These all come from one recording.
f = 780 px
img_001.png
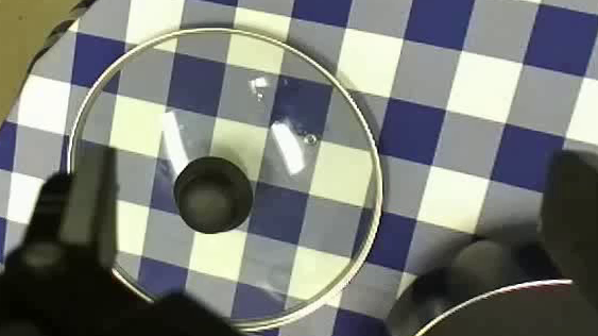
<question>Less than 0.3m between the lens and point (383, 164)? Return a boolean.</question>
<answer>False</answer>
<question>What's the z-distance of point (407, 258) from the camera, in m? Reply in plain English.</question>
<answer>The distance between the camera and point (407, 258) comes out to 0.621m.</answer>
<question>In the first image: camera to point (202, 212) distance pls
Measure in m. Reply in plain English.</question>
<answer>Measured from the camera, point (202, 212) is 0.553m away.</answer>
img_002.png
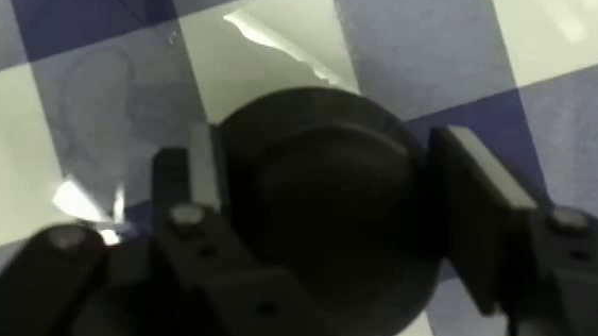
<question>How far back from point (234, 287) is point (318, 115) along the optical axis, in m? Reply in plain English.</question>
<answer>Depth-wise, point (318, 115) exceeds point (234, 287) by 0.059m.</answer>
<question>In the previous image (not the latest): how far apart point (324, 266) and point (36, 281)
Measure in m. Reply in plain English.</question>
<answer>The distance separating point (324, 266) and point (36, 281) is roughly 0.529m.</answer>
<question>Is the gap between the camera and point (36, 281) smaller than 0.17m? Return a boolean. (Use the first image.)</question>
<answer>True</answer>
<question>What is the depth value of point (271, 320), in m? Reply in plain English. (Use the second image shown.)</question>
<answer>Point (271, 320) has a depth from the camera of 0.097m.</answer>
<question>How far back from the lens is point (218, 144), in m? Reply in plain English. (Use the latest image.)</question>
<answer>Seen from the camera, point (218, 144) lies at a depth of 0.155m.</answer>
